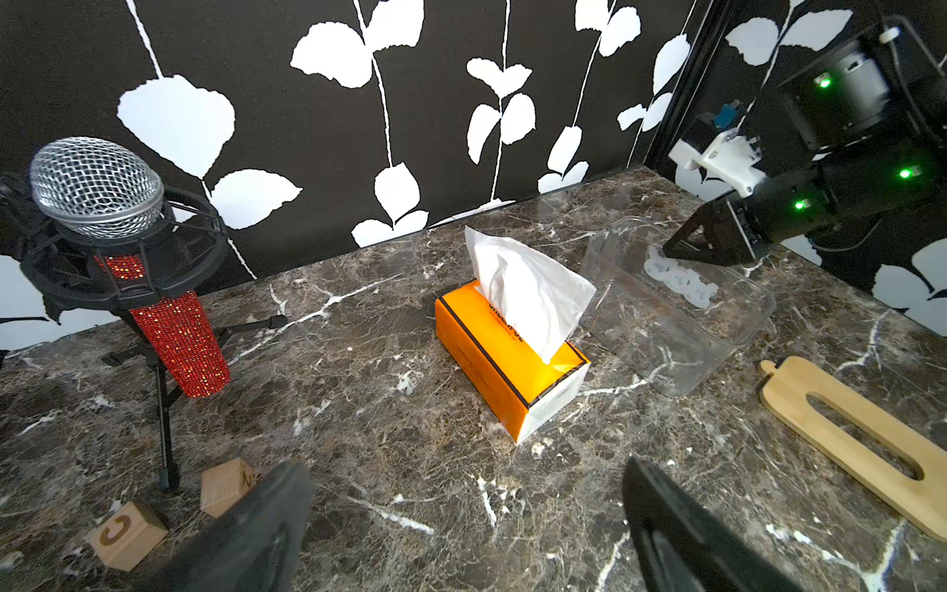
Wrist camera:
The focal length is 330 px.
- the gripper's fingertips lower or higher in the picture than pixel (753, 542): higher
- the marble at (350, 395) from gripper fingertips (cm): 31.3
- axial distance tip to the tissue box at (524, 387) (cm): 17.0
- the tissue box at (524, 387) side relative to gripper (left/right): right
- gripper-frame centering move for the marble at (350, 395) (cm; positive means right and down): -12.9, 18.2
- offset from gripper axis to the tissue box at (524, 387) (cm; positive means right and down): 5.4, 12.6
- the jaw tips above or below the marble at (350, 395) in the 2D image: below
